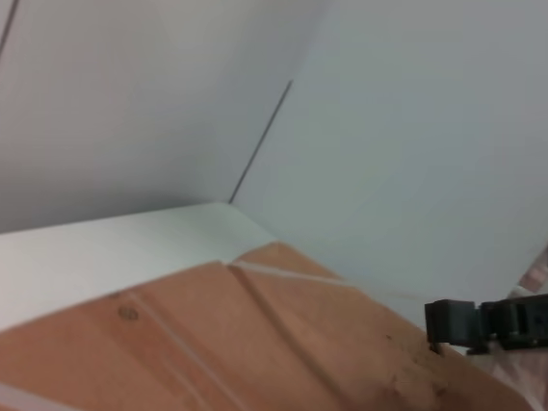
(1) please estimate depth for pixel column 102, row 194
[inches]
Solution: ~29.2 in.
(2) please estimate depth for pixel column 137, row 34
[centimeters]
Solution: ~64.0 cm.
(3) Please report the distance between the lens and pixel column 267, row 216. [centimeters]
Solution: ~90.2 cm.
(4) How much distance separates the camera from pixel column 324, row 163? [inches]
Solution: ~33.1 in.
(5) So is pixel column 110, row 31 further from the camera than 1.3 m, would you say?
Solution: Nope.
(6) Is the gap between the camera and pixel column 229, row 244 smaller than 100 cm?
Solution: Yep.
